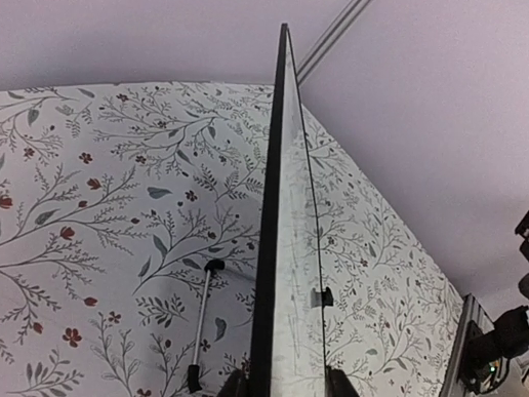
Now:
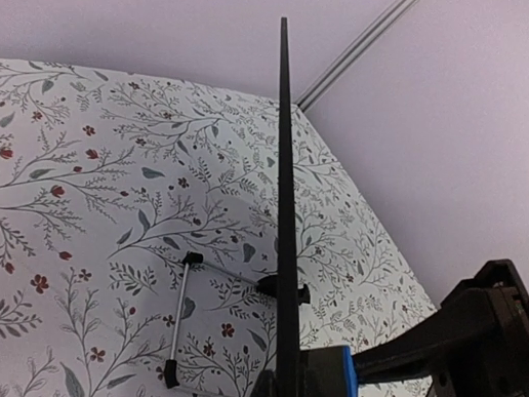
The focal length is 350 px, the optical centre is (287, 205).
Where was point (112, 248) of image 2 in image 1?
[135, 283]
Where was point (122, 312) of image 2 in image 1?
[158, 347]
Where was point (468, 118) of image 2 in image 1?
[462, 86]
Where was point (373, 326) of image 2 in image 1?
[392, 308]
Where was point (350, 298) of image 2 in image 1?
[367, 283]
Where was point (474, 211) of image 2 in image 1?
[475, 179]
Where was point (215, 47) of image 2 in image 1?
[200, 43]
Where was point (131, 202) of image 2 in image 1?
[144, 228]
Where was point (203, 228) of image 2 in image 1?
[219, 241]
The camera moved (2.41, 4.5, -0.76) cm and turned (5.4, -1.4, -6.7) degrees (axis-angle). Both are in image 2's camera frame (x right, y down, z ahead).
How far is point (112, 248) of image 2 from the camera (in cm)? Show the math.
In image 1: (135, 283)
Lens distortion: too large to triangulate
Depth by eye ≈ 32.0 cm
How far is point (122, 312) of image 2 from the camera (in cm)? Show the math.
In image 1: (158, 347)
Lens distortion: too large to triangulate
Depth by eye ≈ 28.8 cm
